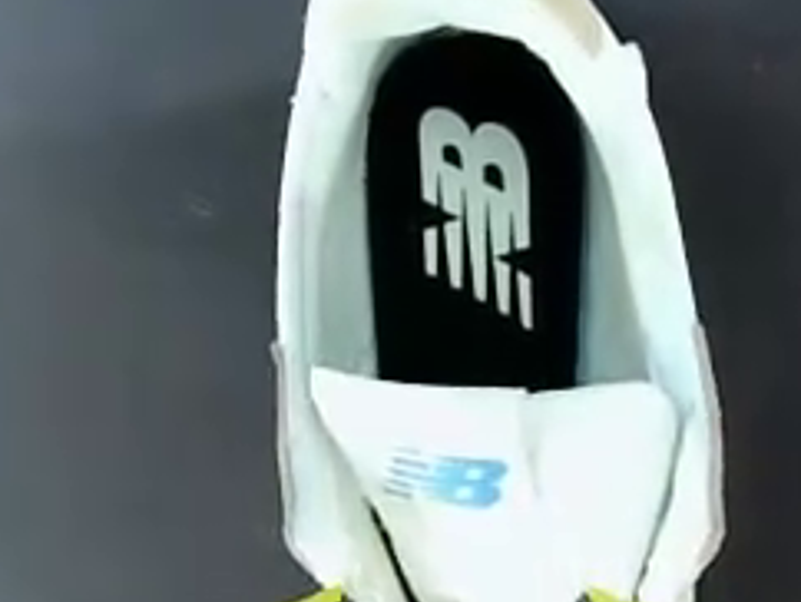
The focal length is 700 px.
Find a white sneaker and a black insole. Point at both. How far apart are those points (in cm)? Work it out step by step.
White sneaker: at (491, 352), depth ≈ 18.7 cm
Black insole: at (478, 137), depth ≈ 17.8 cm
Offset across the image ≈ 5.6 cm
Depth offset = 18.7 - 17.8 = 0.9 cm
Straight-line distance = √(offset across the image² + depth offset²) = √(5.6² + 0.9²) = 5.7 cm
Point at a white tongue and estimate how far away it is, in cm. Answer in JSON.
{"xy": [521, 501], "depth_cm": 13.5}
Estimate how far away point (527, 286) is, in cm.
18.4
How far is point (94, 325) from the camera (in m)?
0.254
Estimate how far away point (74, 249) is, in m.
0.251
